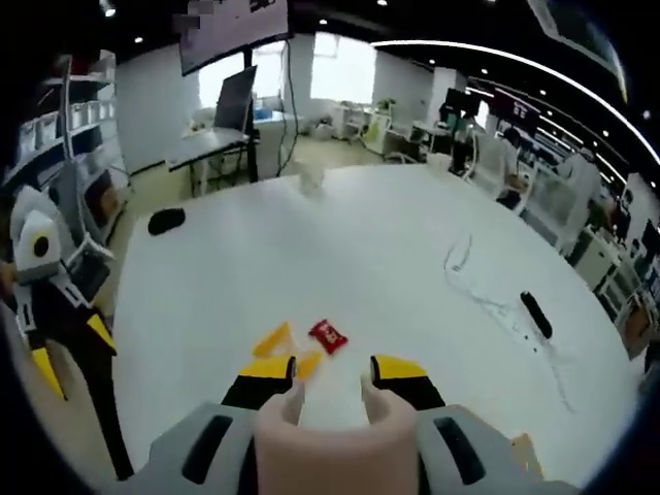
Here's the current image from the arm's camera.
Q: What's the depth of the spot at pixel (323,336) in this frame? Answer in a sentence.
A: I'd estimate 0.24 m.
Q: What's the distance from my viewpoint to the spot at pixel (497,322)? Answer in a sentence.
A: I'd estimate 0.28 m.
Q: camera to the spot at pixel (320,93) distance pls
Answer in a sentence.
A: Its depth is about 3.85 m.
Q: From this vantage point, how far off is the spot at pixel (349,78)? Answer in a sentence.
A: It's 3.82 m away.
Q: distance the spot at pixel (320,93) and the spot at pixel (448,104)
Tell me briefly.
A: Best guess: 2.70 m.
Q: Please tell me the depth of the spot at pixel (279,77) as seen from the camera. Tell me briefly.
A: Maybe 3.26 m.
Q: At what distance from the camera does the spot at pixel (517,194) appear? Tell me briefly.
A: 1.31 m, roughly.
